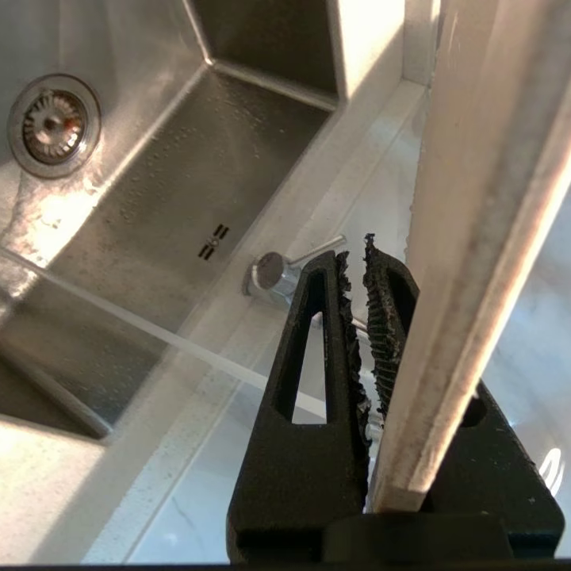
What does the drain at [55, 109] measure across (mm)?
106 mm, roughly.
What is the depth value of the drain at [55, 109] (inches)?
21.9 in from the camera.
